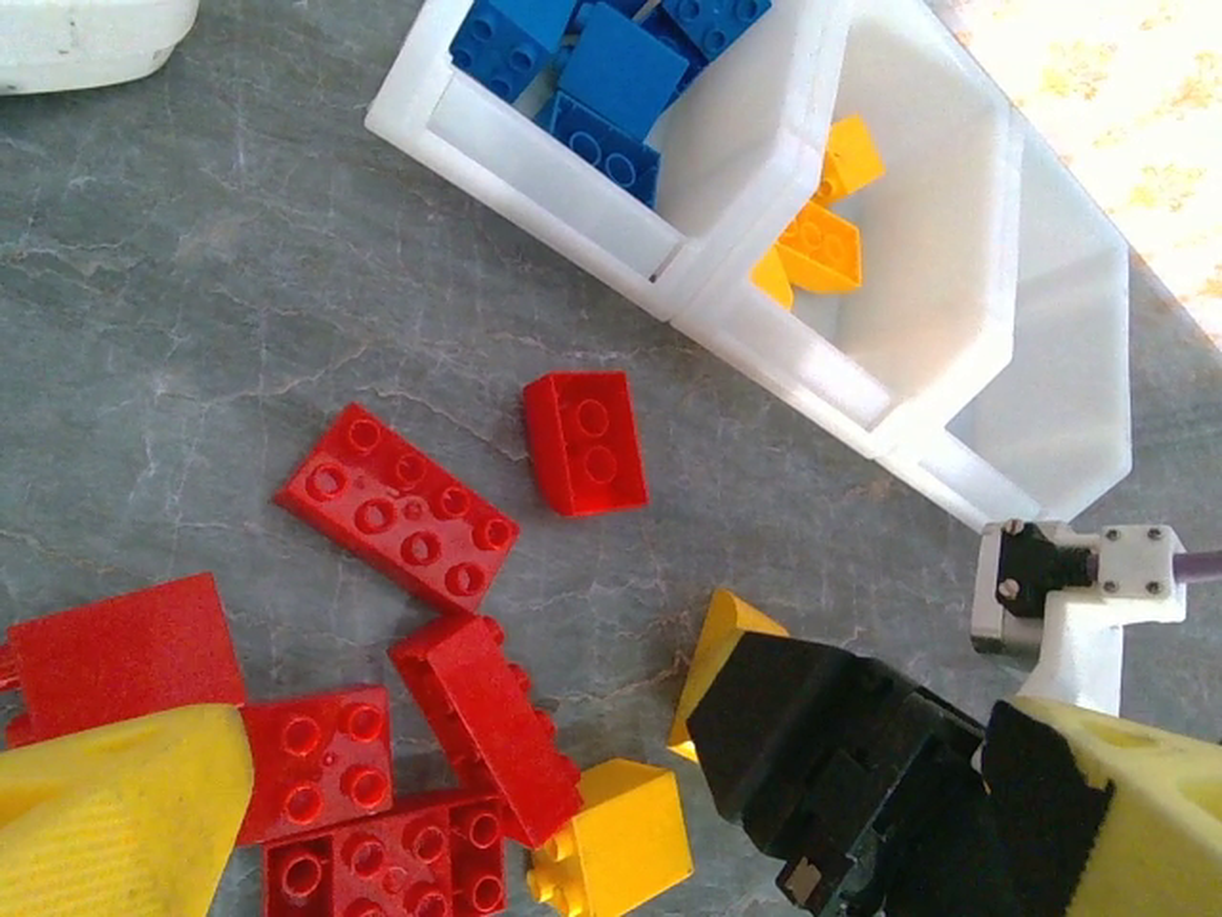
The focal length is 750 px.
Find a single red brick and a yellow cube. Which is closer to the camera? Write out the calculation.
Single red brick: at (583, 440), depth ≈ 25.0 cm
Yellow cube: at (615, 841), depth ≈ 21.7 cm
Depths: 21.7 < 25.0
Closer: yellow cube
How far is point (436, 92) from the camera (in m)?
0.218
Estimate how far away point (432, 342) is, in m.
0.249
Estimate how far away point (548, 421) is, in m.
0.246
